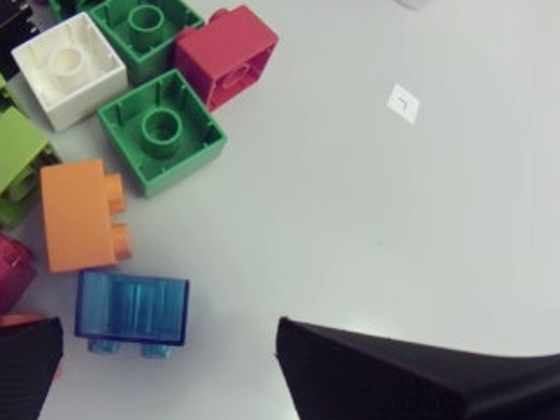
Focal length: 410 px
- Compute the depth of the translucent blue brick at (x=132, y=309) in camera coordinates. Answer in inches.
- 4.2 inches.
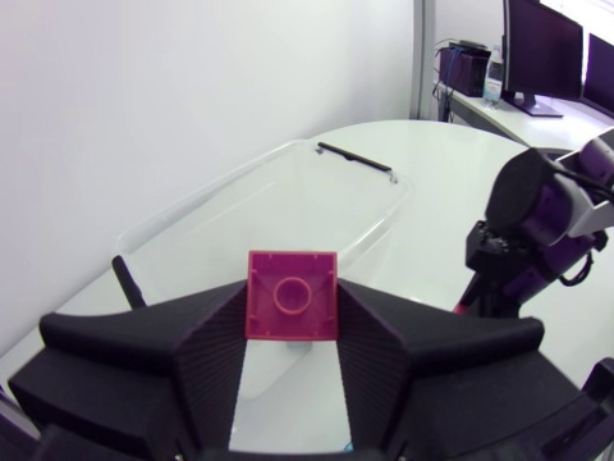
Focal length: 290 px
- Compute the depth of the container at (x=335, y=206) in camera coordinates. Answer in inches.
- 15.3 inches.
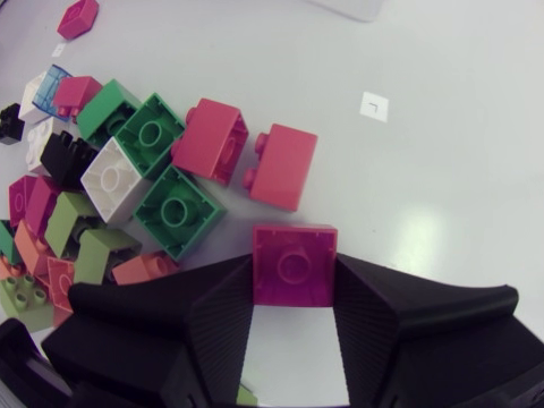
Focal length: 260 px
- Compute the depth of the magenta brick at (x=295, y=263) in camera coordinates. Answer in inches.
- 3.7 inches.
